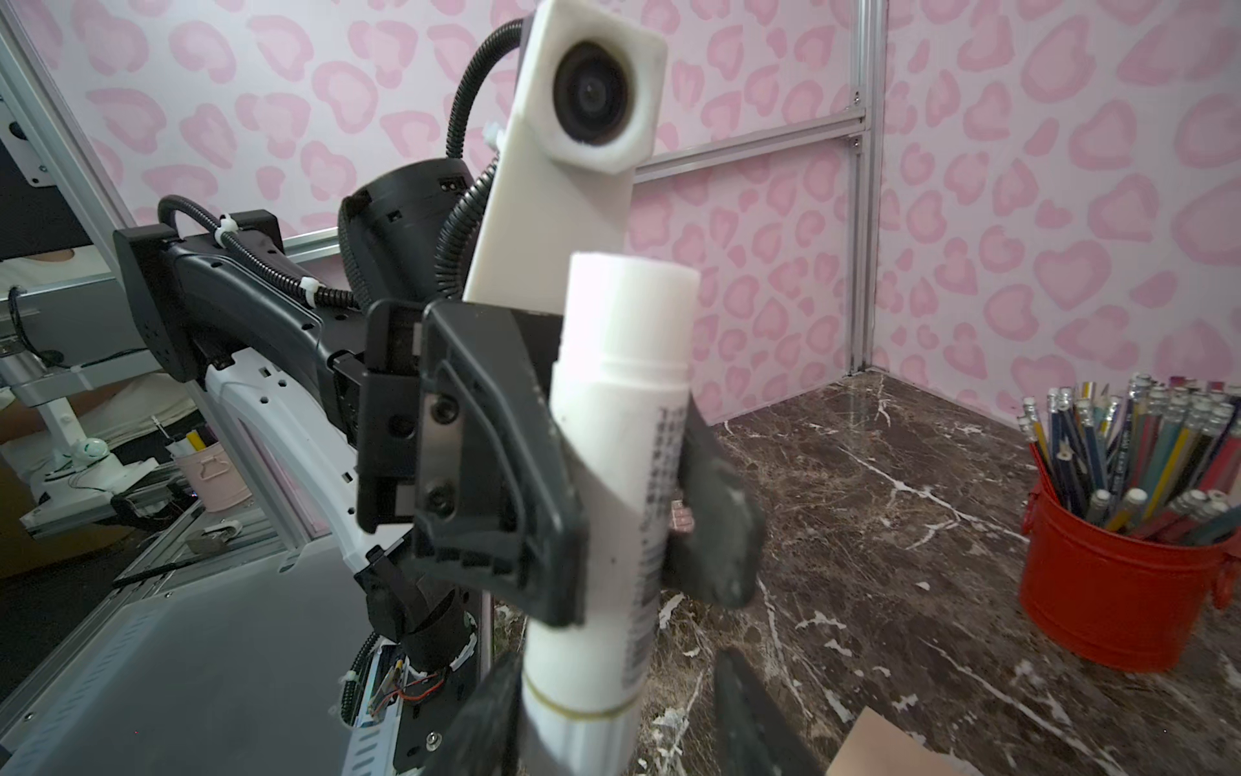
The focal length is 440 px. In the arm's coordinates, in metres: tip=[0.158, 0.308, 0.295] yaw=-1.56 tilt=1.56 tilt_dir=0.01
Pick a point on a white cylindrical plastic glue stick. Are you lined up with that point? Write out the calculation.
White cylindrical plastic glue stick: pixel (631, 302)
Where the gripper would land, going straight down: (612, 638)
Gap right in the picture ~ 0.017 m
Gap up in the picture ~ 0.006 m
Picture right, in the arm's axes = (cos(yaw), sin(yaw)) = (cos(-1.56), sin(-1.56)) = (0.011, -1.000)
Picture up, in the arm's axes = (-sin(yaw), cos(yaw)) = (1.000, 0.011)
Move = gap right * picture right + gap up * picture up = 0.017 * (0.011, -1.000) + 0.006 * (1.000, 0.011) = (0.006, -0.017) m
Target = tip + move = (0.158, 0.308) + (0.006, -0.017) = (0.164, 0.291) m
Length of the move = sqrt(0.006**2 + (-0.017)**2) = 0.018 m
Lined up (within 0.02 m)? 0.018 < 0.02, so yes
